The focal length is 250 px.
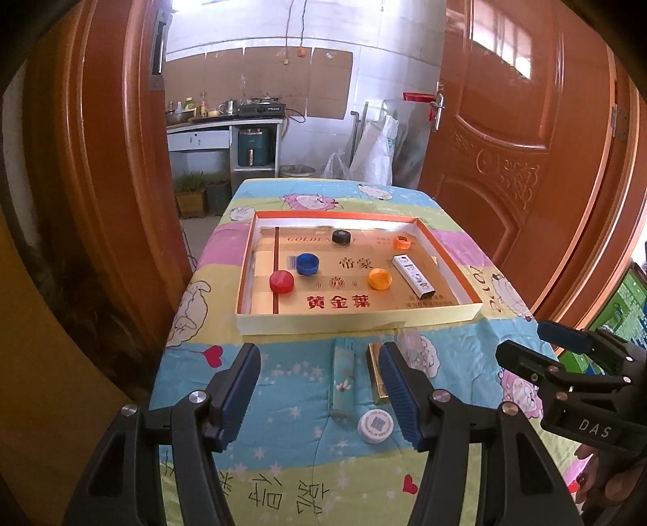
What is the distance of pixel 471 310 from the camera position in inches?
10.95

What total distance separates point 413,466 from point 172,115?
6.854 feet

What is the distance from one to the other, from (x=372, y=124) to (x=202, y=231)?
141.2 cm

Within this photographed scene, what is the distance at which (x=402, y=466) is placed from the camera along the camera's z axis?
15.9 cm

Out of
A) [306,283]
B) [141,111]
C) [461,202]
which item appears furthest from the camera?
[461,202]

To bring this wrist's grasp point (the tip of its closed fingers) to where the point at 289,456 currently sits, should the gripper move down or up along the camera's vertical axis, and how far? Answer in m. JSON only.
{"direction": "down", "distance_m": 0.104}

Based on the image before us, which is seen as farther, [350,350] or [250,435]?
[350,350]

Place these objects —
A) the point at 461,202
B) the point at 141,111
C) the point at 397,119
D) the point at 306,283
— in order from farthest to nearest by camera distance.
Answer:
1. the point at 397,119
2. the point at 461,202
3. the point at 306,283
4. the point at 141,111

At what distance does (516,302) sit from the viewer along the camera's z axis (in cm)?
33.6

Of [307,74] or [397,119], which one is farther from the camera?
[397,119]

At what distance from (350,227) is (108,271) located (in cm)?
37.5

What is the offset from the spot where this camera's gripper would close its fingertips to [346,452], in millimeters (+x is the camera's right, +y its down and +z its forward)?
(21, 105, 39)

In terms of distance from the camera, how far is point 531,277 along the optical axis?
0.521 m

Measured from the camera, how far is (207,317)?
0.843ft

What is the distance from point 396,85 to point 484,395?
2356 mm

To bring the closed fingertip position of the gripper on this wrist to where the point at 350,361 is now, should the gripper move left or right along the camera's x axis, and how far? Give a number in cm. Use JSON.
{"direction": "right", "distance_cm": 2.9}

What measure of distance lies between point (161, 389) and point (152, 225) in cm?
16.3

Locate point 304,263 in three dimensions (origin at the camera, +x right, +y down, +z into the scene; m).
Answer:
(-0.022, -0.025, 0.324)

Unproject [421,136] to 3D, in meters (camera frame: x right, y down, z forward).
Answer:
(0.671, -0.981, 1.365)

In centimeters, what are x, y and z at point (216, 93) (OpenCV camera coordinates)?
(-88.1, -158.2, 148.9)

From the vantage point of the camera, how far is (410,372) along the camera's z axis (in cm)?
9.0

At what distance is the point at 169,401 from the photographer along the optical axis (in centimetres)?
17.8

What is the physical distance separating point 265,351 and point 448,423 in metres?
0.202

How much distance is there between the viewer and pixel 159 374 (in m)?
0.197

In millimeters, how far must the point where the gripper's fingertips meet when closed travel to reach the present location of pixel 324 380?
107

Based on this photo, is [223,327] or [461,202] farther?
[461,202]

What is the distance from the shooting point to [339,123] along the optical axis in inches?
70.87
